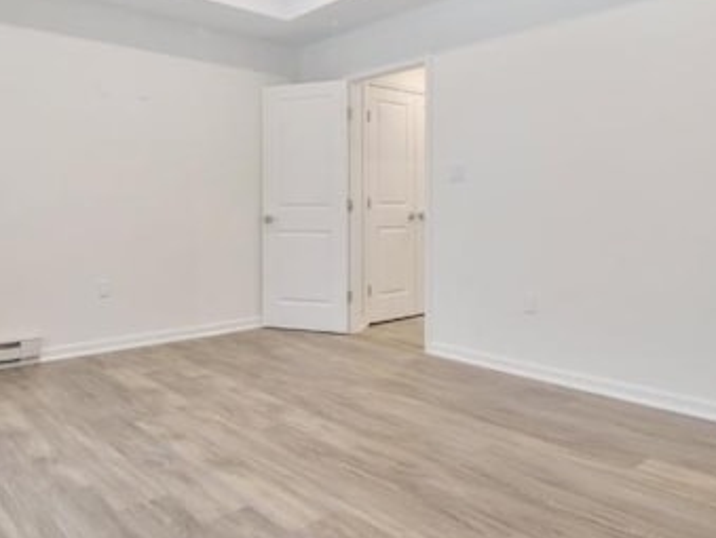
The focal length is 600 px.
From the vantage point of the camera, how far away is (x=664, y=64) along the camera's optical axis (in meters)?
3.17

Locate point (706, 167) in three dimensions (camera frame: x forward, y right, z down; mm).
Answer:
(3080, 1758, -529)

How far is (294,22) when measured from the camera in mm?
4677

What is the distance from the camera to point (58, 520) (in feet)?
6.93

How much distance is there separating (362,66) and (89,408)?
3274 mm

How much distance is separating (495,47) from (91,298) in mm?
3331

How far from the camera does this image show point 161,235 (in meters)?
4.69

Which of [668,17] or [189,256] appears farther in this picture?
[189,256]

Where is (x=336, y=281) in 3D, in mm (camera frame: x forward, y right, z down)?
(5081, -187, 81)

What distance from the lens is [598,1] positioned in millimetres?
3387

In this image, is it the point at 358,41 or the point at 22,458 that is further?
the point at 358,41

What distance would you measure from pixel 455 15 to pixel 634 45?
132 cm

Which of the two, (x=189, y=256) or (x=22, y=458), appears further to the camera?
(x=189, y=256)

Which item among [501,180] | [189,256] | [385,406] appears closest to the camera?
[385,406]

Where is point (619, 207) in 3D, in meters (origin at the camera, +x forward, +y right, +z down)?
(3.42, 1.46, -0.36)

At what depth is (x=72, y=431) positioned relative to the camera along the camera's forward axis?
292cm

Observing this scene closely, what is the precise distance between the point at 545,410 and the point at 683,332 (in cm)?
82

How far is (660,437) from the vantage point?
9.61 feet

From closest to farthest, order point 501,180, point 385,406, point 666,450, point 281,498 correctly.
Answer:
point 281,498 < point 666,450 < point 385,406 < point 501,180

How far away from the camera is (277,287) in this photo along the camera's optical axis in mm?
5300

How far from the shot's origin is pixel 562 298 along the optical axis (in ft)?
12.2

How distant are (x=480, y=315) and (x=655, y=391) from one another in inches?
45.5

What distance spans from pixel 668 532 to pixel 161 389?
263cm
